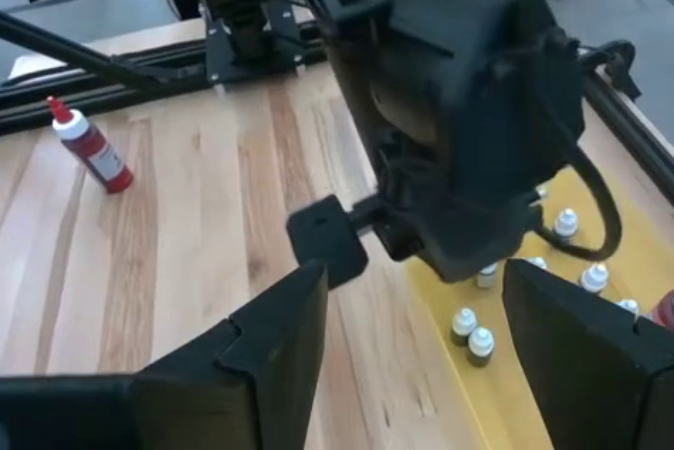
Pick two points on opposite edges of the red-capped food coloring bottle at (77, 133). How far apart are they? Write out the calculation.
Real size ≈ 11.3 cm
Edge pixels: (48, 102), (127, 186)
Size in pixels = √((127 − 48)² + (186 − 102)²) = 115 px
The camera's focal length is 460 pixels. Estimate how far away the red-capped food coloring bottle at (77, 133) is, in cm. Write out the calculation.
Distance = focal length × real size / size in pixels = 460 × 11.3 / 115 = 45.2 cm
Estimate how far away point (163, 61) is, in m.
0.62
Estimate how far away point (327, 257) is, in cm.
27.3
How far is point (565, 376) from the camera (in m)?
0.08
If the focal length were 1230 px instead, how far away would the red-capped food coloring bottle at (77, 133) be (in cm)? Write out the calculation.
Distance = focal length × real size / size in pixels = 1230 × 11.3 / 115 = 120.9 cm
